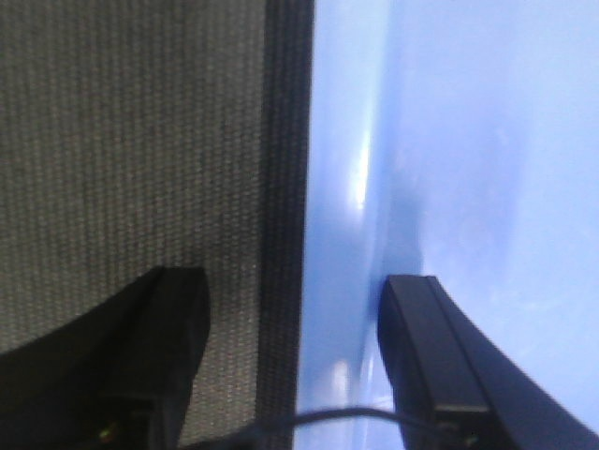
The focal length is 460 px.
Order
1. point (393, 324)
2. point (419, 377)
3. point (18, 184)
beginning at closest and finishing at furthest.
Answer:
1. point (419, 377)
2. point (393, 324)
3. point (18, 184)

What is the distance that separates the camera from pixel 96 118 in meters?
0.123

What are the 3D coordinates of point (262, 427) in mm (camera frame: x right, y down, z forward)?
(-8, 68, 141)

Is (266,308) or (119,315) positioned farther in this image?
(266,308)

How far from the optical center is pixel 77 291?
13.3 centimetres

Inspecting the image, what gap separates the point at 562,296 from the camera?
0.450 ft

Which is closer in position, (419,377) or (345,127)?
(419,377)

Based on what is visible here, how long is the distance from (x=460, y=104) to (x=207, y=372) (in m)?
0.107

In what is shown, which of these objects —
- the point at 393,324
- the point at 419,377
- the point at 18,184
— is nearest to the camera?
the point at 419,377

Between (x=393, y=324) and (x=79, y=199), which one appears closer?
(x=393, y=324)

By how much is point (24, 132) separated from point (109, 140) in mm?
22

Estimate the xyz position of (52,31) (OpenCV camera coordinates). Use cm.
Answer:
(-6.0, -4.4, 11.8)

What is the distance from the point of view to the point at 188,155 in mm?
126

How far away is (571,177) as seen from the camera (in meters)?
0.129

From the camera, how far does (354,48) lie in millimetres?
107

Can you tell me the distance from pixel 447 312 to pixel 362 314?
1.09 inches

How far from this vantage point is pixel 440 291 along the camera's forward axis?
0.107 meters

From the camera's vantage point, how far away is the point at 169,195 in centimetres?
12.8

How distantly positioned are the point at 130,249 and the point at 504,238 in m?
0.106

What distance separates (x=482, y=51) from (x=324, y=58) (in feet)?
0.145

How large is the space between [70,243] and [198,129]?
4.9 centimetres

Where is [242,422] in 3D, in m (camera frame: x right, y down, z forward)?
(-0.014, 0.069, 0.146)

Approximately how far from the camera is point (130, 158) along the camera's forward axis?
126 millimetres
